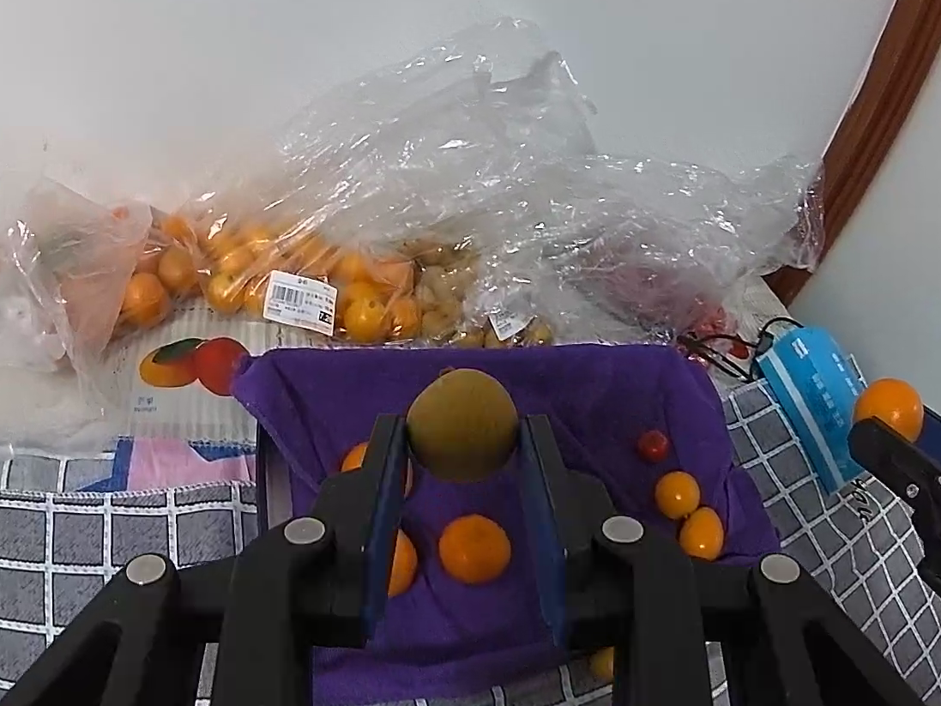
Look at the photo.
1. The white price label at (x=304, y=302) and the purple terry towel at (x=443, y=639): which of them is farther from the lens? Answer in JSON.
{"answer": "white price label"}
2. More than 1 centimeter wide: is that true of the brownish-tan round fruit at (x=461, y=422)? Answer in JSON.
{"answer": true}
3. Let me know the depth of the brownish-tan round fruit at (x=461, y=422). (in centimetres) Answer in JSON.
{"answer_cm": 11.0}
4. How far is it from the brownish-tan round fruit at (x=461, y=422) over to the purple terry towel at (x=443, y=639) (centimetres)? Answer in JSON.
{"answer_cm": 20.8}
